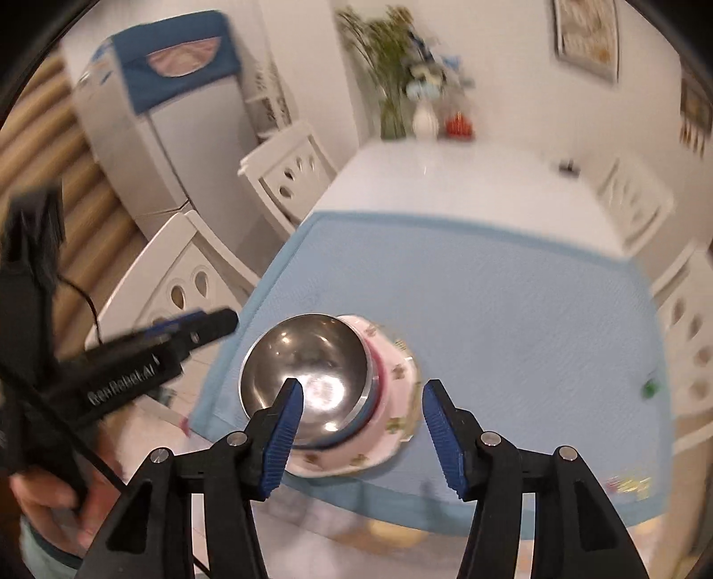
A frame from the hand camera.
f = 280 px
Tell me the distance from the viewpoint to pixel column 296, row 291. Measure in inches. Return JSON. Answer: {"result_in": 16.6}
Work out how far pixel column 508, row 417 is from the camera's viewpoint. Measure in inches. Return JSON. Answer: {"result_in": 10.5}
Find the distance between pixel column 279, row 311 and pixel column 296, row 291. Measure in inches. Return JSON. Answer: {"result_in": 1.7}
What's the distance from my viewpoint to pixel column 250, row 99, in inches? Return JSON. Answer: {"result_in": 28.3}
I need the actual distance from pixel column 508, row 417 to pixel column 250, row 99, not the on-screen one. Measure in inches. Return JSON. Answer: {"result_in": 45.8}
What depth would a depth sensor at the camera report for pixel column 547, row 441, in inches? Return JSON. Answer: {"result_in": 9.3}
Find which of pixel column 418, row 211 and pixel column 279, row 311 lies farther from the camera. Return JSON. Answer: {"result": "pixel column 418, row 211"}
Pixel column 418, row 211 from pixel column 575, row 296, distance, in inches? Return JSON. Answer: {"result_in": 13.2}
